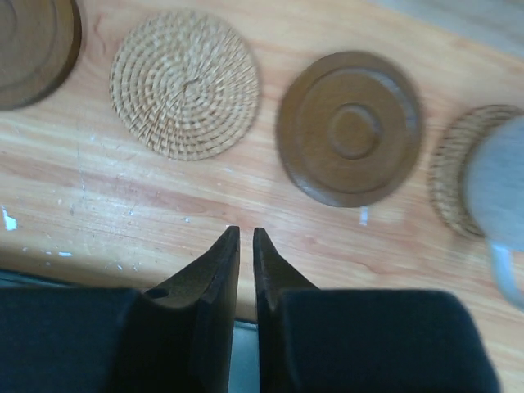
A gripper closing on the woven coaster at (184, 79) needs an opening of about 0.098 metres.
A gripper closing on the dark coaster at (350, 126) needs an opening of about 0.107 metres.
Between the dark coaster at (350, 126) and the woven coaster at (184, 79), the distance is 0.119 metres.
